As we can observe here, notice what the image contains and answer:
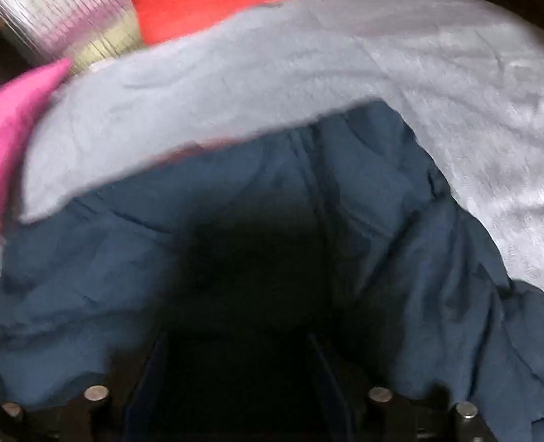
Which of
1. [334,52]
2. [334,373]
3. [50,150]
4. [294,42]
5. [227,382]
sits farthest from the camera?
[50,150]

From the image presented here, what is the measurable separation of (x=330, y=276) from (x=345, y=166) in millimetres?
55

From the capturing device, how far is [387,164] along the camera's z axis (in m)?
0.147

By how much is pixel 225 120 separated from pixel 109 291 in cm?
20.7

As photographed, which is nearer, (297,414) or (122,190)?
(297,414)

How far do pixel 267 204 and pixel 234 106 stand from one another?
187mm

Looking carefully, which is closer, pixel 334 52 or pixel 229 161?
pixel 229 161

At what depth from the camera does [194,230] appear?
0.151m

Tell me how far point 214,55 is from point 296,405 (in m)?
0.436

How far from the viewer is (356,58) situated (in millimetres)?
269

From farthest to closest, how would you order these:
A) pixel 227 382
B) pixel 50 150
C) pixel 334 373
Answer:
1. pixel 50 150
2. pixel 227 382
3. pixel 334 373

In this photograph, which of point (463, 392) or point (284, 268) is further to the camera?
point (284, 268)

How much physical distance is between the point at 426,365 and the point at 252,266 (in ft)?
0.279

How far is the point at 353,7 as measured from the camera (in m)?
0.367

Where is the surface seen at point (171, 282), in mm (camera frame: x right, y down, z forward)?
(-48, 29, 140)

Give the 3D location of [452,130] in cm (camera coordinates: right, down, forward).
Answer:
(13.5, -6.9, 19.4)

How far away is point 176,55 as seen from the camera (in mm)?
440

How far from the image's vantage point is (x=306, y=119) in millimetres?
248

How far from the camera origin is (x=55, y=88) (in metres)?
0.440

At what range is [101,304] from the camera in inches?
5.59

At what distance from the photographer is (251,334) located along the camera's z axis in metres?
0.122

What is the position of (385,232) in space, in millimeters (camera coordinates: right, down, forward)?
(50, 4, 130)

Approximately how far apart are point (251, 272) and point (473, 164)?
0.165 metres
